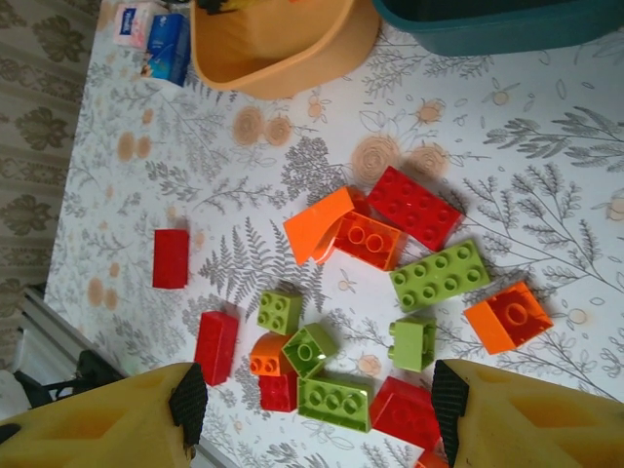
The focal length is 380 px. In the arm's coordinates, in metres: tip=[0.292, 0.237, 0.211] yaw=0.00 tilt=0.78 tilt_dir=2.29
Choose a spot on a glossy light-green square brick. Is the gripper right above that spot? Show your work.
Glossy light-green square brick: pixel (453, 272)
Going straight down, the gripper lands at: (470, 315)
Gap right in the picture ~ -0.011 m
Gap up in the picture ~ 0.028 m
Picture right, in the arm's axes = (cos(yaw), sin(yaw)) = (cos(0.00), sin(0.00)) = (1.000, 0.000)
Picture up, in the arm's axes = (-sin(yaw), cos(yaw)) = (0.000, 1.000)
Move = gap right * picture right + gap up * picture up = -0.011 * (1.000, 0.000) + 0.028 * (0.000, 1.000) = (-0.011, 0.028) m
Target = tip + move = (0.292, 0.237) + (-0.011, 0.028) = (0.281, 0.265) m
Length of the move = sqrt((-0.011)**2 + 0.028**2) = 0.030 m
Lined up (within 0.02 m)? 0.030 >= 0.02, so no
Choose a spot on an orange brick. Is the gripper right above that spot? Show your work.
Orange brick: pixel (267, 360)
Going straight down, the gripper lands at: (470, 315)
Gap right in the picture ~ -0.159 m
Gap up in the picture ~ -0.041 m
Picture right, in the arm's axes = (cos(yaw), sin(yaw)) = (cos(0.00), sin(0.00)) = (1.000, 0.000)
Picture up, in the arm's axes = (-sin(yaw), cos(yaw)) = (0.000, 1.000)
Move = gap right * picture right + gap up * picture up = -0.159 * (1.000, 0.000) + (-0.041) * (0.000, 1.000) = (-0.159, -0.041) m
Target = tip + move = (0.292, 0.237) + (-0.159, -0.041) = (0.133, 0.196) m
Length of the move = sqrt((-0.159)**2 + (-0.041)**2) = 0.164 m
Lined up (within 0.02 m)? 0.164 >= 0.02, so no
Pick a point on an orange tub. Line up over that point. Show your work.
Orange tub: pixel (274, 49)
Going straight down, the gripper lands at: (470, 315)
Gap right in the picture ~ -0.163 m
Gap up in the picture ~ 0.244 m
Picture right, in the arm's axes = (cos(yaw), sin(yaw)) = (cos(0.00), sin(0.00)) = (1.000, 0.000)
Picture up, in the arm's axes = (-sin(yaw), cos(yaw)) = (0.000, 1.000)
Move = gap right * picture right + gap up * picture up = -0.163 * (1.000, 0.000) + 0.244 * (0.000, 1.000) = (-0.163, 0.244) m
Target = tip + move = (0.292, 0.237) + (-0.163, 0.244) = (0.129, 0.481) m
Length of the move = sqrt((-0.163)**2 + 0.244**2) = 0.293 m
Already lined up (within 0.02 m)? 0.293 >= 0.02, so no
